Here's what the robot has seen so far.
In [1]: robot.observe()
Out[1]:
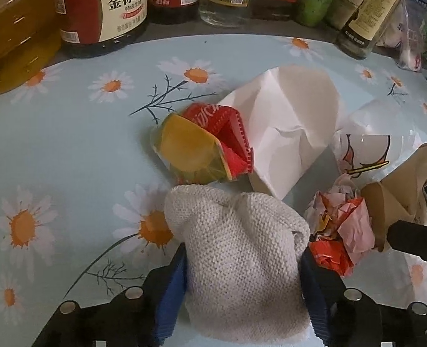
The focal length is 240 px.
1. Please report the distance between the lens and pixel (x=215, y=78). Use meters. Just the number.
0.201
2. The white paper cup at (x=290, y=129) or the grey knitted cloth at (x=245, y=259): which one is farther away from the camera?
white paper cup
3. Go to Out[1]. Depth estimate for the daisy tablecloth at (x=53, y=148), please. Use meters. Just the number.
0.154
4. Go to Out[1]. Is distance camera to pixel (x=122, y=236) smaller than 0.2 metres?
yep
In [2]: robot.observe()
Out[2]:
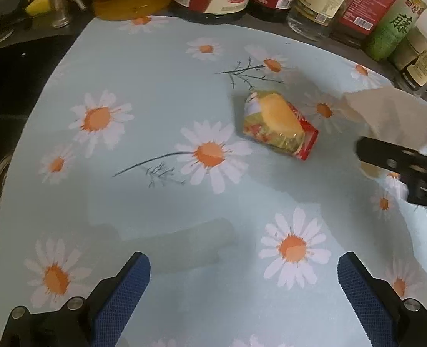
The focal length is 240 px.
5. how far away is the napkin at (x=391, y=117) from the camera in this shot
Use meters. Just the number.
0.153
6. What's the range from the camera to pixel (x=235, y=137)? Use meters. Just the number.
0.197
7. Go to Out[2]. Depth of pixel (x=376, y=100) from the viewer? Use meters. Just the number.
0.158
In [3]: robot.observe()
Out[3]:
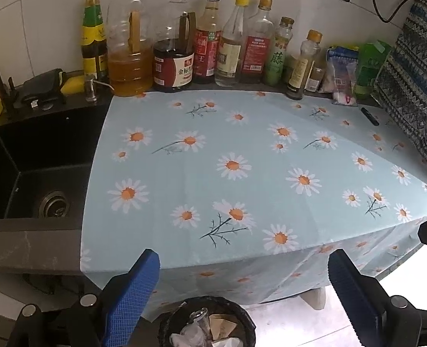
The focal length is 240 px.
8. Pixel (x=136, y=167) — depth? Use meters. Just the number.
0.399
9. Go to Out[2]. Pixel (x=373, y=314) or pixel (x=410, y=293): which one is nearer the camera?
pixel (x=373, y=314)
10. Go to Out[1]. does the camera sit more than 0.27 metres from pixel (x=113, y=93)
nope
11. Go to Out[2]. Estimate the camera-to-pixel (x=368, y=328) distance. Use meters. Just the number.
0.064
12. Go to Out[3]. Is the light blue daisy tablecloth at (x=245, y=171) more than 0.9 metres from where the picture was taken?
nope
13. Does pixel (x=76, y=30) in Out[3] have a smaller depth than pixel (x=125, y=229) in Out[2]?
nope
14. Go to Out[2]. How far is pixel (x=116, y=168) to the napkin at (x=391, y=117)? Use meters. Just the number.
0.226
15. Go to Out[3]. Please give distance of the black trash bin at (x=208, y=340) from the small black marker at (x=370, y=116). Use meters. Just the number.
0.819
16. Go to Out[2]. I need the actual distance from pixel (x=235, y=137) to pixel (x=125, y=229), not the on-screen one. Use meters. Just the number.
0.113
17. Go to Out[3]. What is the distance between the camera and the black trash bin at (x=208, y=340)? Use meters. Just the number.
0.535
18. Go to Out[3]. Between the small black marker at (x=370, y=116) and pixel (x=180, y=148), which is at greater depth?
small black marker at (x=370, y=116)
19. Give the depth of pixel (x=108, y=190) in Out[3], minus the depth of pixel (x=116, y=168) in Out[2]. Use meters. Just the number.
0.189
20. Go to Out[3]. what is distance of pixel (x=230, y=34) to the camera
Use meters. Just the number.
0.492
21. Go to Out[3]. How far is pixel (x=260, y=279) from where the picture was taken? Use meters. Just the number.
0.422
